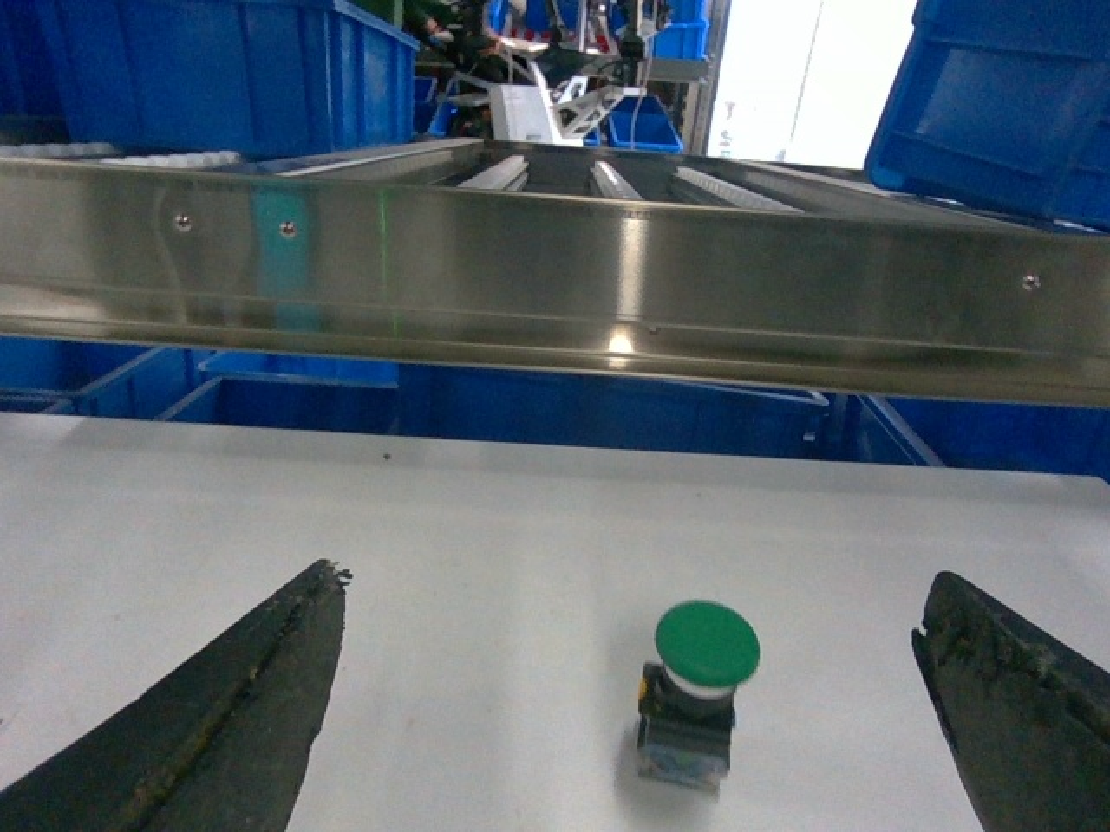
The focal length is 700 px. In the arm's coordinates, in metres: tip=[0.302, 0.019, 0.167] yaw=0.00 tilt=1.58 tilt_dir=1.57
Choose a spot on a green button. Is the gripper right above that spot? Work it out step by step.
Green button: pixel (701, 692)
Going straight down, the gripper lands: below the image
Gap right in the image: about 0.047 m
Gap up in the image: about 0.094 m
Image right, in the arm's axes = (cos(yaw), sin(yaw)) = (cos(0.00), sin(0.00)) = (1.000, 0.000)
Image up, in the arm's axes = (-sin(yaw), cos(yaw)) = (0.000, 1.000)
Move = gap right * image right + gap up * image up = 0.047 * (1.000, 0.000) + 0.094 * (0.000, 1.000) = (0.047, 0.094) m
Goal = tip + move = (0.302, 0.019) + (0.047, 0.094) = (0.349, 0.113) m
Length of the move = sqrt(0.047^2 + 0.094^2) = 0.105 m
Lined up (within 0.02 m)? 0.105 >= 0.02, so no
